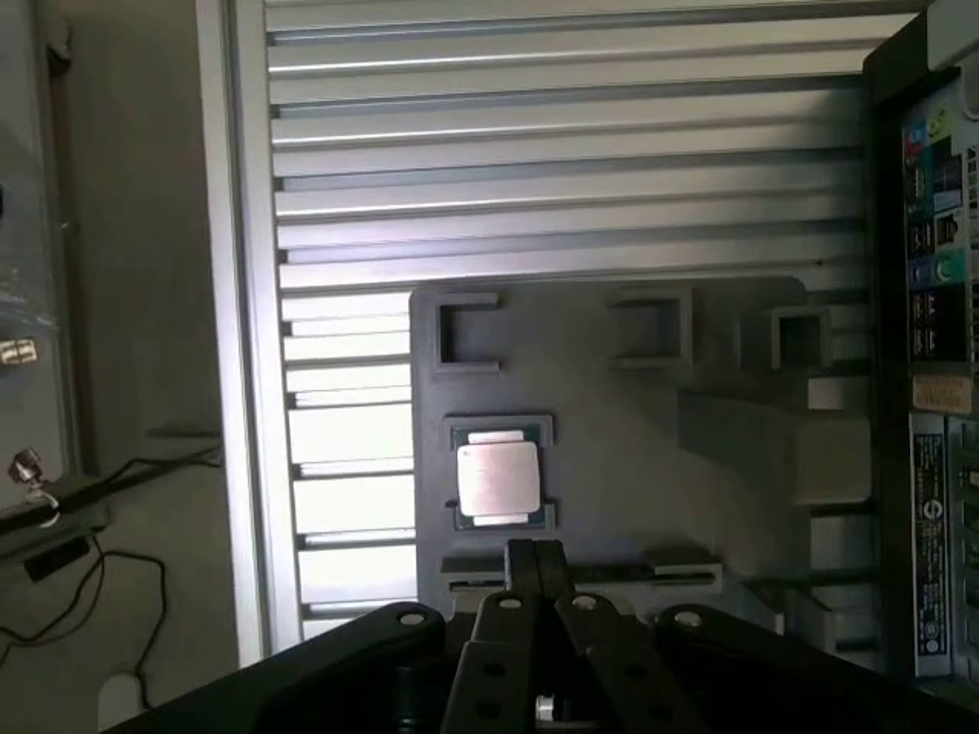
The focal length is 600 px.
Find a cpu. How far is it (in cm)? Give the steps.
Location: (499, 479)
Opposite edges: (496, 430), (501, 523)
Size in the image = sqrt((501 - 496)^2 + (523 - 430)^2) = 93 px
True size: about 4.7 cm
Distance from the camera = focal length * true size / size in the image = 600 * 4.7 / 93 = 30.3 cm
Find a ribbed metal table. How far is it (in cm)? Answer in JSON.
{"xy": [551, 168], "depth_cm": 32.3}
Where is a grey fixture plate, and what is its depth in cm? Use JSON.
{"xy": [718, 459], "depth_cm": 26.0}
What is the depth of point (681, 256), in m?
0.323
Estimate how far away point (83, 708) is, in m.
1.151
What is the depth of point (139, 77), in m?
1.118
